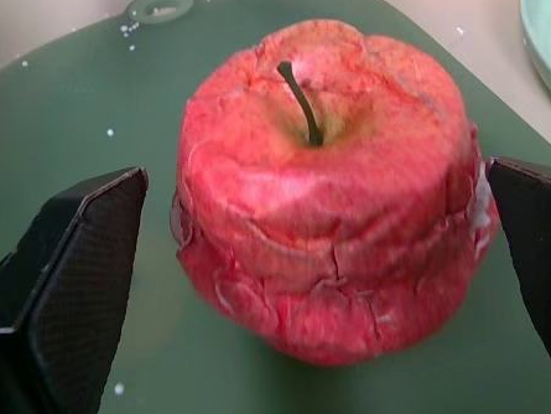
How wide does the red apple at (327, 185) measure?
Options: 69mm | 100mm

69mm

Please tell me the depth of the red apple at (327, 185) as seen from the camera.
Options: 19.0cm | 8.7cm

8.7cm

